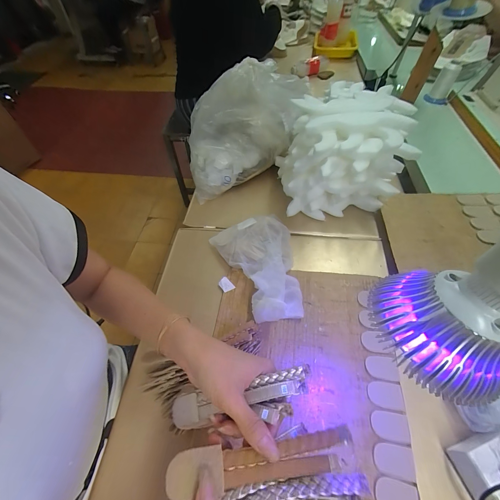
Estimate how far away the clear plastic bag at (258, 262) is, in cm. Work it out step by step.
Edges: (243, 221), (300, 318)
Physical span ≈ 21.1 cm
Span in the image = √((300 - 243)² + (318 - 221)²) = 113 px
Focal length ≈ 240 px
Distance = focal length · physical span / span in the image = 240 · 21.1 / 113 = 44.8 cm
